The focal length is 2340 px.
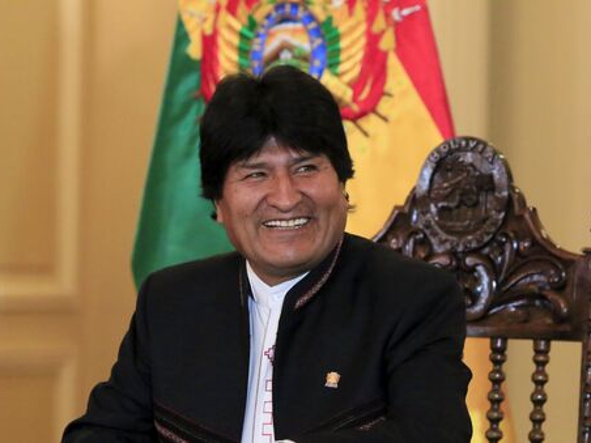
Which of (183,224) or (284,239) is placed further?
(183,224)

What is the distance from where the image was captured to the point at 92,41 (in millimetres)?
8148

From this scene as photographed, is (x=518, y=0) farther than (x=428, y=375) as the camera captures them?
Yes

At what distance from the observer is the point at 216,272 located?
161 inches

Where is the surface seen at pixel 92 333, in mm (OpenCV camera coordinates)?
(-714, 395, 8218)

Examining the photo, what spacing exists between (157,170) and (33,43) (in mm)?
1103

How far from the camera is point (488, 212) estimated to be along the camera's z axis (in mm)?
4332

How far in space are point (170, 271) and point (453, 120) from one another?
2823 millimetres

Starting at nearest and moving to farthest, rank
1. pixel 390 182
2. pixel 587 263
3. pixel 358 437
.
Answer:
pixel 358 437, pixel 587 263, pixel 390 182

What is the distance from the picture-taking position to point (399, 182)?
658 centimetres

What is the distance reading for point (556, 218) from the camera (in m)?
6.98

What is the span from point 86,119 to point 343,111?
167 cm

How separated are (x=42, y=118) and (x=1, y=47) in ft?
1.00

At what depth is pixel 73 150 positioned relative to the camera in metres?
8.08

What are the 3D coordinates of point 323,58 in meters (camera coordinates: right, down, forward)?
(0.08, -0.47, 6.74)

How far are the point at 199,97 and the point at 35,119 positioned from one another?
1167mm

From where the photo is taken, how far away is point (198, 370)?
3834 mm

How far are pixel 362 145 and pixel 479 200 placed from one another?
232cm

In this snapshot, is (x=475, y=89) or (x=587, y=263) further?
(x=475, y=89)

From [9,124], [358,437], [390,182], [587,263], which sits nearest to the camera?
[358,437]

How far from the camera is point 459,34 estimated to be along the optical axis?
7121mm

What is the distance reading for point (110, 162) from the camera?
8.23m

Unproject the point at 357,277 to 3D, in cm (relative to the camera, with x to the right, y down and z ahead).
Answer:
(10, 9, 389)
